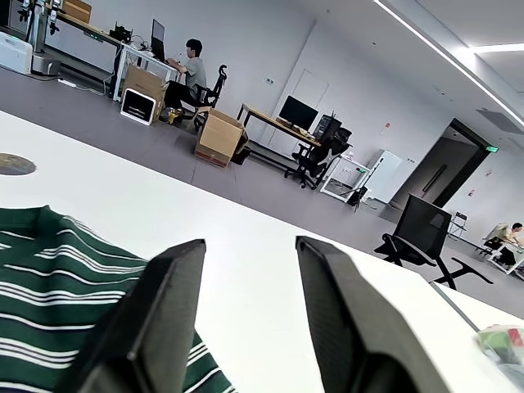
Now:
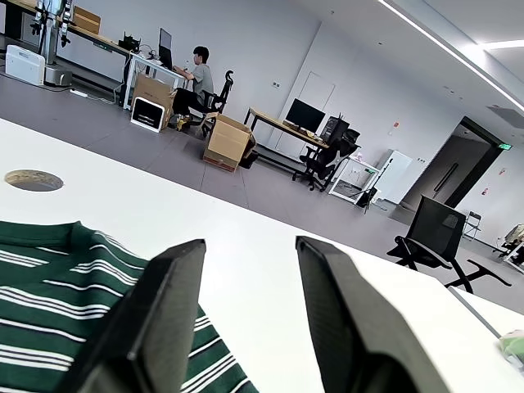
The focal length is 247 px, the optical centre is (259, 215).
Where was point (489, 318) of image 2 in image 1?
[469, 313]
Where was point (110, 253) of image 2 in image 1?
[79, 239]
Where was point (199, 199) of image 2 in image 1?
[181, 189]
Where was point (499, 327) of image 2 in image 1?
[478, 322]
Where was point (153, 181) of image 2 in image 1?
[134, 169]
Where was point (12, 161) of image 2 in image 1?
out of view
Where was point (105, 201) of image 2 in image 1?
[80, 188]
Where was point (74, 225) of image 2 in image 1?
[41, 209]
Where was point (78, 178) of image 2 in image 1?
[53, 163]
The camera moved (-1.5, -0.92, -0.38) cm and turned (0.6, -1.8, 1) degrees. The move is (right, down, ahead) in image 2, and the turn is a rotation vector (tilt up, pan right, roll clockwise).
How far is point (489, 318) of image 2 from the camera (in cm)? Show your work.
In image 1: (469, 313)
Lens distortion: small
With the camera's turn undone = (469, 313) rotated by (-0.6, 1.8, -1) degrees = (485, 315)
Disparity in x = 485 - 489 = -4 px, too small to triangulate
Estimated depth ~ 57.4 cm
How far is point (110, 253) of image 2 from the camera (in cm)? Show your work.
In image 1: (79, 239)
Lens distortion: small
With the camera's turn undone = (79, 239) rotated by (-0.6, 1.8, -1) degrees = (91, 244)
Disparity in x = 91 - 110 = -19 px
Pixels from centre = 91 - 259 = -168 px
Depth = (focal length * move right - pixels from centre * move ahead) / disparity = (247 * (-1.5) - (-168) * (-0.38)) / (-19) = (-370.5 - 63.84) / (-19) = -434.34 / (-19) = 22.9 cm
